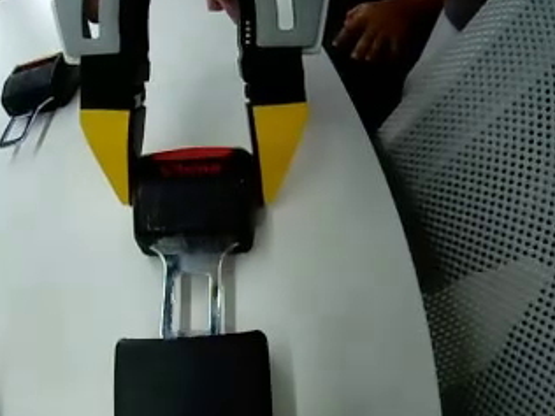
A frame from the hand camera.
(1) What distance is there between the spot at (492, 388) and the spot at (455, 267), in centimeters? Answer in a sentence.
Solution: The real-world distance between the spot at (492, 388) and the spot at (455, 267) is approximately 6.0 cm.
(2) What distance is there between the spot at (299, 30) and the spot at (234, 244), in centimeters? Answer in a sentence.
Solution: The real-world distance between the spot at (299, 30) and the spot at (234, 244) is approximately 8.9 cm.
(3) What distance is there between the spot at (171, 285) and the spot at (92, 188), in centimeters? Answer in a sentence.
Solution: The real-world distance between the spot at (171, 285) and the spot at (92, 188) is approximately 7.5 cm.
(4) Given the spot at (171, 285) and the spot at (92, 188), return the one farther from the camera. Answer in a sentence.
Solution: Between the spot at (171, 285) and the spot at (92, 188), the more distant from the lens is the spot at (92, 188).
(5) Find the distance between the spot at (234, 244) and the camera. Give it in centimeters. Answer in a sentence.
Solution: Relative to the camera, the spot at (234, 244) sits at a depth of 14.8 cm.
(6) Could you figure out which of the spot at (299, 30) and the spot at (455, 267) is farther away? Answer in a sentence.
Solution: Looking at the spot at (299, 30) and the spot at (455, 267), the one further back is the spot at (455, 267).
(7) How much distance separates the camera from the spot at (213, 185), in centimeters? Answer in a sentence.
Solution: The spot at (213, 185) is at a depth of 14.9 cm.
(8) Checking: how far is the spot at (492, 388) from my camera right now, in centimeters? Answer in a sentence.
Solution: The camera's distance to the spot at (492, 388) comes out to 13.6 cm.
